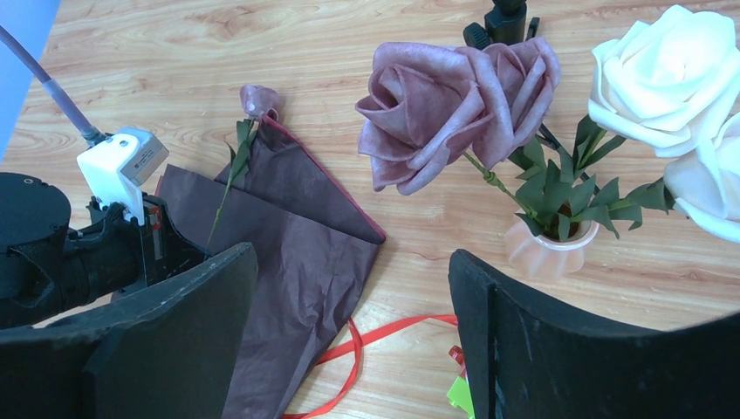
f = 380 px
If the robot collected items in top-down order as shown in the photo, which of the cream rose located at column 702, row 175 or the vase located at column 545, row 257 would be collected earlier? the cream rose
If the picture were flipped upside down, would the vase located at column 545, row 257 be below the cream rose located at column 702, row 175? no
